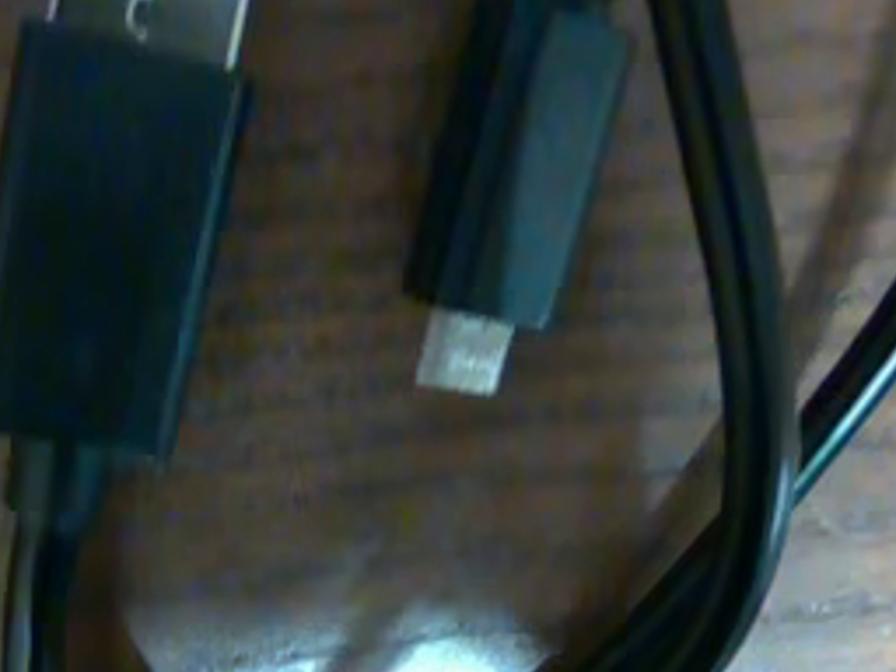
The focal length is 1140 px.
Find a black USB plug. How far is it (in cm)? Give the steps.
Pixel: (127, 113)
Edge pixels: (4, 144), (230, 189)
Size in pixels = √((230 - 4)² + (189 - 144)²) = 230 px
Physical size ≈ 1.5 cm
Distance from the camera = focal length · physical size / size in pixels = 1140 · 1.5 / 230 = 7.4 cm
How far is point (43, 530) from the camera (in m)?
0.085
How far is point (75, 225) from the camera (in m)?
0.076
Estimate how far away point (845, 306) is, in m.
0.091
